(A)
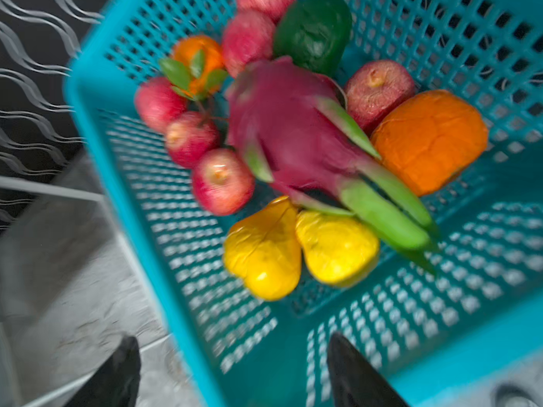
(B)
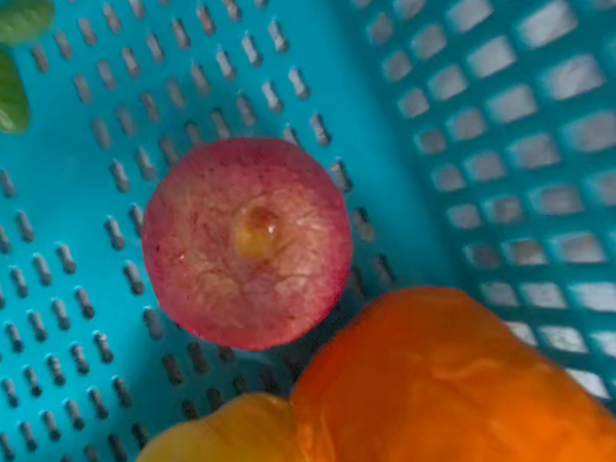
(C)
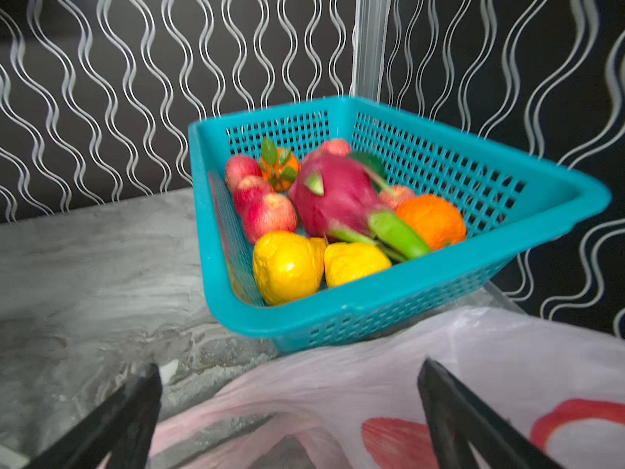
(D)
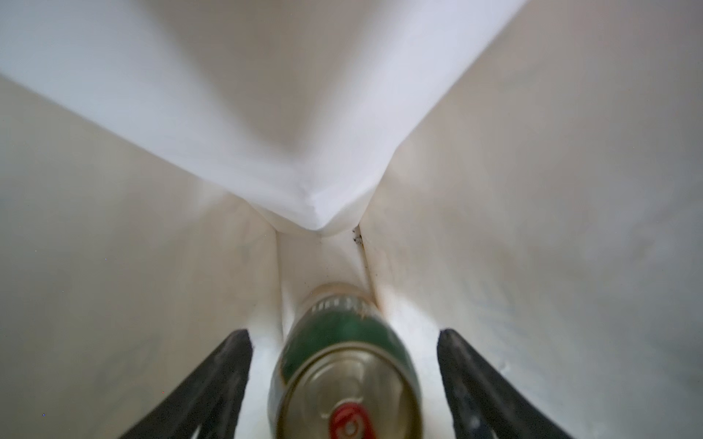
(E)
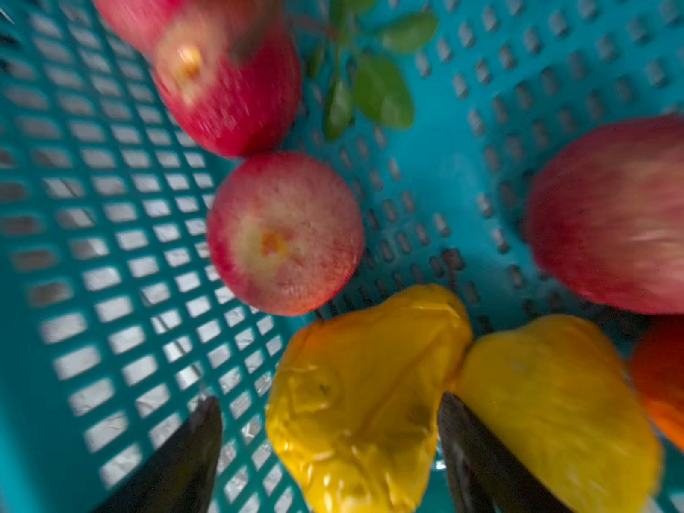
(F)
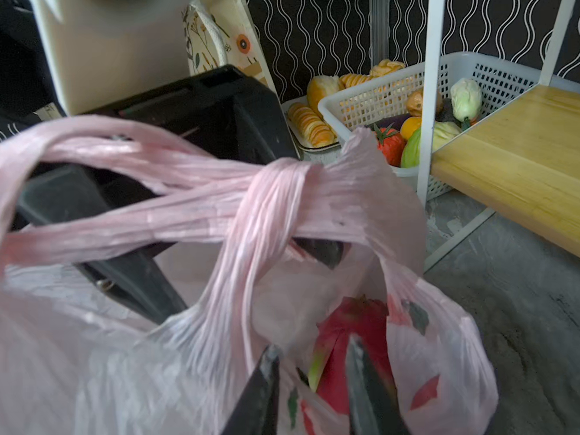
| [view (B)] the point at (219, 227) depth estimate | 111mm |
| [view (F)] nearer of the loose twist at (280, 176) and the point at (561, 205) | The loose twist at (280, 176) |
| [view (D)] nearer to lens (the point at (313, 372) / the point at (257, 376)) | The point at (313, 372) |
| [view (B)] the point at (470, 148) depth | 140mm |
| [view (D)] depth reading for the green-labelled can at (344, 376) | 95mm |
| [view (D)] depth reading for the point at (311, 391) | 94mm |
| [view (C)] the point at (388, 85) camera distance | 445mm |
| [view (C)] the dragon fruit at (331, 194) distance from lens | 256mm |
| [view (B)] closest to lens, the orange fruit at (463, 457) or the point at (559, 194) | The orange fruit at (463, 457) |
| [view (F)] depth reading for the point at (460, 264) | 359mm |
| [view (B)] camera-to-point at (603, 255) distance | 129mm |
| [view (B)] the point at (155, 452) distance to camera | 124mm |
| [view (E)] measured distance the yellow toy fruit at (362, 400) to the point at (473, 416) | 33mm |
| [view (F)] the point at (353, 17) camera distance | 701mm |
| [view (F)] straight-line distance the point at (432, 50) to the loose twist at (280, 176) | 178mm |
